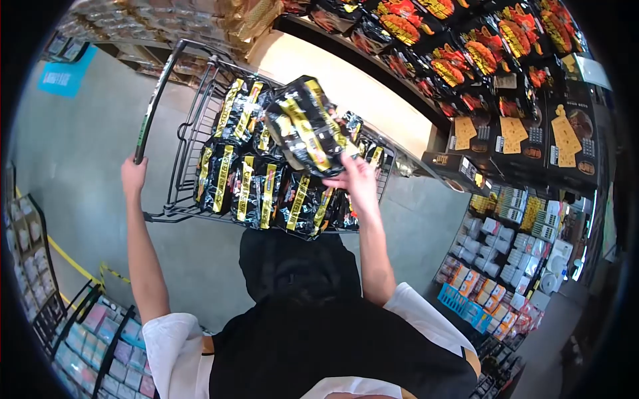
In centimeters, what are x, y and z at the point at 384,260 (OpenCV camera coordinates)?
(13.8, 12.7, 39.2)

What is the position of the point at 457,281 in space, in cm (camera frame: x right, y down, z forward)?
(152.6, 89.9, 170.4)

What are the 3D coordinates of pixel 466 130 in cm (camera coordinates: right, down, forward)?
(57.4, -26.3, 59.9)

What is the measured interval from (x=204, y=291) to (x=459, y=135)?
1.614 m

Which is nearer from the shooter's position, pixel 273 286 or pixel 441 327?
pixel 441 327

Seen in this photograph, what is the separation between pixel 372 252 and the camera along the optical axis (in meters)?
0.392

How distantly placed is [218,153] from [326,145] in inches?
12.31

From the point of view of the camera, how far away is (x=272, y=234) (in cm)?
59.8

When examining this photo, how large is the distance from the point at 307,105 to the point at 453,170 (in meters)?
0.612

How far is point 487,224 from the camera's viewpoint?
1644 millimetres

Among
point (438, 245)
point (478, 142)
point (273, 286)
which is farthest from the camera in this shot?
point (438, 245)

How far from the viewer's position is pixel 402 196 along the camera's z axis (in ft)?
5.317

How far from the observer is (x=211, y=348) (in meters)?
0.218

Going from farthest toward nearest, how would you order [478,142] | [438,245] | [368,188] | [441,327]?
[438,245] > [478,142] > [368,188] > [441,327]

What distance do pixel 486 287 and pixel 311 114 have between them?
2.228m

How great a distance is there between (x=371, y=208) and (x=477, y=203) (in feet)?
7.549

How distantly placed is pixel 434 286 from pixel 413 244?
84.8cm

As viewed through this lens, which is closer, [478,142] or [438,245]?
[478,142]

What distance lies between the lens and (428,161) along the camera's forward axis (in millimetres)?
773

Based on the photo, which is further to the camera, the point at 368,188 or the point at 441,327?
the point at 368,188

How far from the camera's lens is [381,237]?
0.386 m

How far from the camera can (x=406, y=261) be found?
180.8cm

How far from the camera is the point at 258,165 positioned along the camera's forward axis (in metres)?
0.534
